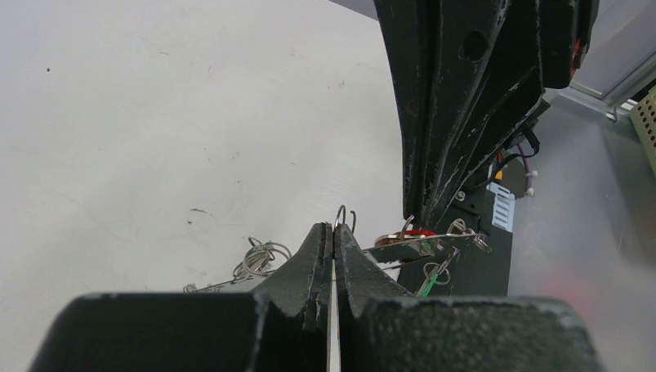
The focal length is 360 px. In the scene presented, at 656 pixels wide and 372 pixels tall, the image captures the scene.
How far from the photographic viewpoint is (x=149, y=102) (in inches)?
17.77

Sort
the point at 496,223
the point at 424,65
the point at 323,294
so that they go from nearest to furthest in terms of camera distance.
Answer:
the point at 323,294 → the point at 424,65 → the point at 496,223

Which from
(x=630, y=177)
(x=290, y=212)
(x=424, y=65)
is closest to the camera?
(x=424, y=65)

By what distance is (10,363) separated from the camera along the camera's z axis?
0.285m

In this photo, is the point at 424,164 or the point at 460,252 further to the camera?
the point at 460,252

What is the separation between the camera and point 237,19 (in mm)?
574

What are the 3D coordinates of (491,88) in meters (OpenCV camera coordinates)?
(0.063, -0.038, 0.135)

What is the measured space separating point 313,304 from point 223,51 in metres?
0.531

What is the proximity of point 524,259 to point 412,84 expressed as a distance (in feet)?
1.294

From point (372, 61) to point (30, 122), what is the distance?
0.464 metres

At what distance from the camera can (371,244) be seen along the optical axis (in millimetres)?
403

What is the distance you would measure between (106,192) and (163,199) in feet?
0.190

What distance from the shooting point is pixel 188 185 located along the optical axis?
399 mm

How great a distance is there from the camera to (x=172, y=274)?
13.56 inches

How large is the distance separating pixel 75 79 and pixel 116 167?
5.91 inches

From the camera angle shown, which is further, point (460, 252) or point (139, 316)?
point (460, 252)

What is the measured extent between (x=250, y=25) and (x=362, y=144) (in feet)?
0.911

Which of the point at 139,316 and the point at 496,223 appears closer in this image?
the point at 139,316

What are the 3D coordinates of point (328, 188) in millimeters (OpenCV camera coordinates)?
(1, 3, 432)

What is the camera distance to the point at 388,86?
555mm

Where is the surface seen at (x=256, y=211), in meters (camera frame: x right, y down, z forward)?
(-0.079, 0.028, 0.398)

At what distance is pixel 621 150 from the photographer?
58.2cm

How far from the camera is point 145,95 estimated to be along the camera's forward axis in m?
0.456
